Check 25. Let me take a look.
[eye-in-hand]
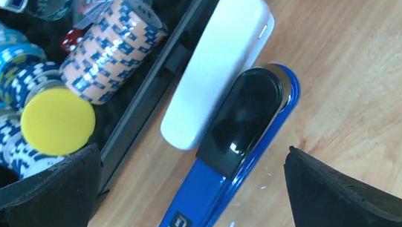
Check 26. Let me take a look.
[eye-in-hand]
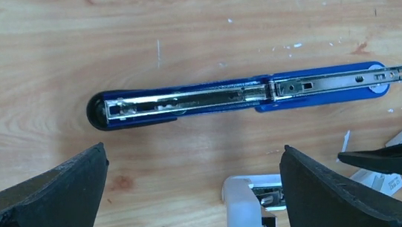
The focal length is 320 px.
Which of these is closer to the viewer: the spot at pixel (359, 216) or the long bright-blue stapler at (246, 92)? the spot at pixel (359, 216)
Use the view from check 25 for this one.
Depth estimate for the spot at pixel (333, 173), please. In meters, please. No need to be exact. ~0.11 m
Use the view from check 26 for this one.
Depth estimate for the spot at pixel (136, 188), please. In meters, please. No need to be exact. ~0.24 m
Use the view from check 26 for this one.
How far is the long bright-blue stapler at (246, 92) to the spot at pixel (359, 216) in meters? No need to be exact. ~0.18 m
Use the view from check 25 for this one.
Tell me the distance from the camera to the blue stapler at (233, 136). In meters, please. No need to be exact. ~0.17 m
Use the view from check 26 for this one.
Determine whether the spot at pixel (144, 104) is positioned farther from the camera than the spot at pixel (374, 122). no
